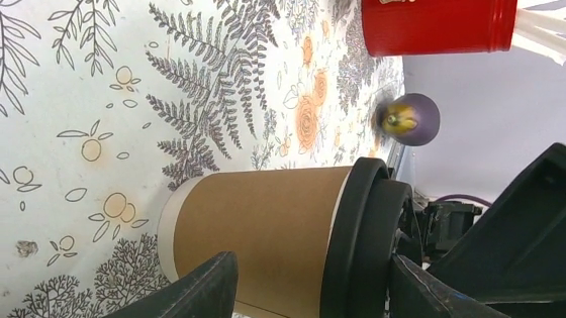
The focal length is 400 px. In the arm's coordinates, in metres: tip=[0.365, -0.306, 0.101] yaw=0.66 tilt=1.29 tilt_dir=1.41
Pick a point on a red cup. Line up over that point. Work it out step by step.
Red cup: at (463, 12)
Where the gripper would land: (311, 261)
Error right in the picture: about 0.313 m
Error up in the picture: about 0.178 m
Picture right, in the arm's axes = (cos(yaw), sin(yaw)) = (cos(0.66), sin(0.66)) = (0.790, 0.613)
Picture up, in the arm's axes = (-sin(yaw), cos(yaw)) = (-0.613, 0.790)
Move = error right * picture right + error up * picture up = 0.313 * (0.790, 0.613) + 0.178 * (-0.613, 0.790) = (0.138, 0.332) m
New position = tip + move = (0.365, -0.306) + (0.138, 0.332) = (0.503, 0.026) m
Length of the move = sqrt(0.138^2 + 0.332^2) = 0.360 m
Already lined up (within 0.02 m)? 0.360 >= 0.02, so no
